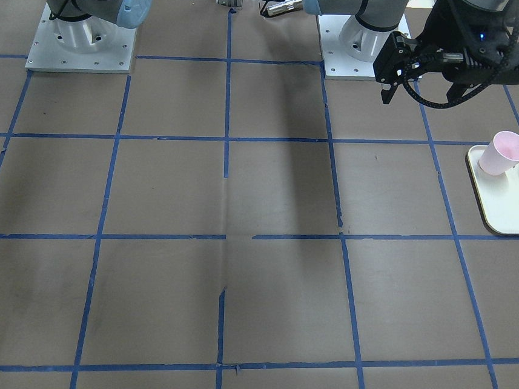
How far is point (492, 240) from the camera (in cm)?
87.3
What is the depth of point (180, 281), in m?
0.802
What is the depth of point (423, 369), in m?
0.745
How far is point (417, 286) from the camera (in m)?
0.822
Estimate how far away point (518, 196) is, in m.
0.930
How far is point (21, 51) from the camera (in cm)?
107.8
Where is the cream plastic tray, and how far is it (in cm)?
(504, 207), 91.1 cm
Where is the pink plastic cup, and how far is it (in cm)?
(506, 148), 94.0 cm
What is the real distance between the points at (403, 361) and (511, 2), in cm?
60.5
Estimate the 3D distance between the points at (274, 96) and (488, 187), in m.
0.532
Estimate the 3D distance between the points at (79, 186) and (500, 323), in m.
0.881
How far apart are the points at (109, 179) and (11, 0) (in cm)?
66.0
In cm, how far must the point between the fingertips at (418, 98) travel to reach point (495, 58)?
18.1
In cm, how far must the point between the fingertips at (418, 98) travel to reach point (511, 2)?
18.5
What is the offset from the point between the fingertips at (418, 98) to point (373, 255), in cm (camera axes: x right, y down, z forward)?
1.4, 26.5, 27.9
